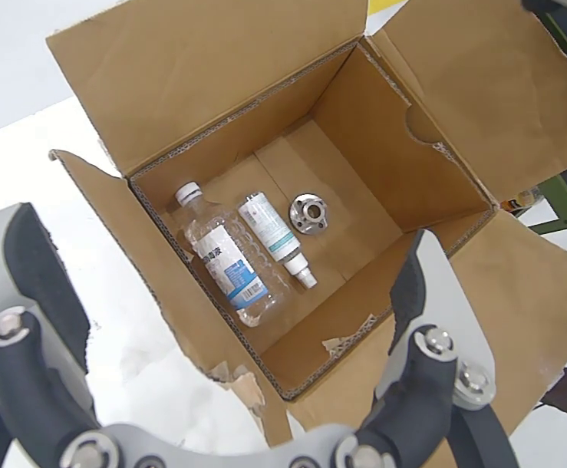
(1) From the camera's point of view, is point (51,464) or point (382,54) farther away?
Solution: Point (382,54).
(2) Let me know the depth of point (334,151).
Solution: 54.9 centimetres.
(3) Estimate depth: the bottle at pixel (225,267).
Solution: 40.5 centimetres.
